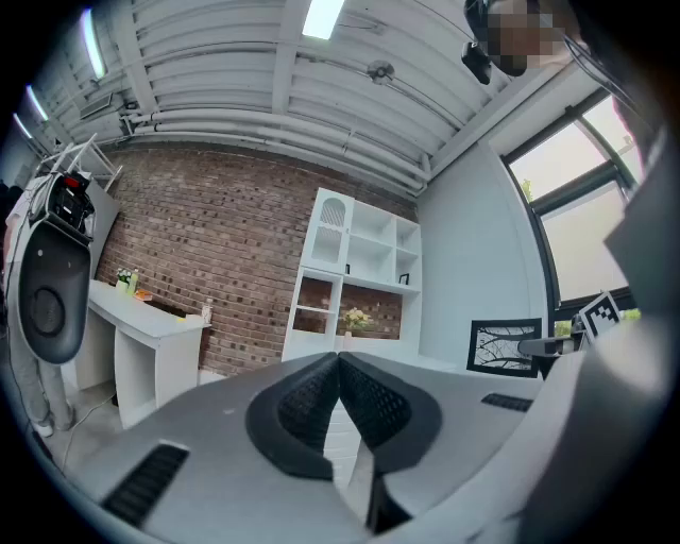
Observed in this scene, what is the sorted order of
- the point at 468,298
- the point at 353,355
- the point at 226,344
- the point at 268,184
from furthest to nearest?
the point at 268,184 > the point at 468,298 > the point at 226,344 > the point at 353,355

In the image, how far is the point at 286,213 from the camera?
4.483ft

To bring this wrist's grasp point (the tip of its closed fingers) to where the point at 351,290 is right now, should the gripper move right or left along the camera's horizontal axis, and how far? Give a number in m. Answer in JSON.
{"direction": "right", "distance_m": 0.097}

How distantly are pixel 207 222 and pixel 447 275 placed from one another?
7.382 ft

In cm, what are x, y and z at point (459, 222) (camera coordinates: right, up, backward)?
(119.7, 46.5, -134.0)

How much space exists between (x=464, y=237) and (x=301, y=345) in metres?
1.65

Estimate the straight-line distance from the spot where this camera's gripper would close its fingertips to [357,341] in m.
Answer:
1.23

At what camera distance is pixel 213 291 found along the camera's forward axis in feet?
3.40

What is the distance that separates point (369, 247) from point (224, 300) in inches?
48.01

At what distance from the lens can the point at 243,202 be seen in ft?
4.13

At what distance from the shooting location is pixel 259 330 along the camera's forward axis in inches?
42.98

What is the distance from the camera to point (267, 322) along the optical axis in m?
1.12

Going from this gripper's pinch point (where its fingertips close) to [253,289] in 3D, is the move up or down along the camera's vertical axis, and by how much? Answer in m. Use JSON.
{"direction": "down", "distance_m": 0.103}

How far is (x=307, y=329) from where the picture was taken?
1199 mm

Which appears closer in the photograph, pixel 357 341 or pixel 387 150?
pixel 357 341

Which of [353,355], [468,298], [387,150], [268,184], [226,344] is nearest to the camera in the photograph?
[353,355]

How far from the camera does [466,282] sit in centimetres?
118.2

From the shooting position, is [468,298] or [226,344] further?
[468,298]

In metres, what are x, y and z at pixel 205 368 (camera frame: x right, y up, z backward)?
(-1.007, -0.748, -0.883)

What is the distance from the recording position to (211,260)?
1.08m

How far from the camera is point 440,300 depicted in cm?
140.4

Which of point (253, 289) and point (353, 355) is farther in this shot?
point (253, 289)

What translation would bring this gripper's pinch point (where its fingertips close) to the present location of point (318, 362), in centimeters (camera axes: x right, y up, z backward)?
(-2.1, -0.3, 2.2)

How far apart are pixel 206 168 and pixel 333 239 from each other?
156.1 centimetres

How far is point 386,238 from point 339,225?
48.9 cm

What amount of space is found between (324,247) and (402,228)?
85.0 centimetres

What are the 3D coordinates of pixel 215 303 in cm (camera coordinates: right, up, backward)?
(-94.0, -25.9, -102.4)
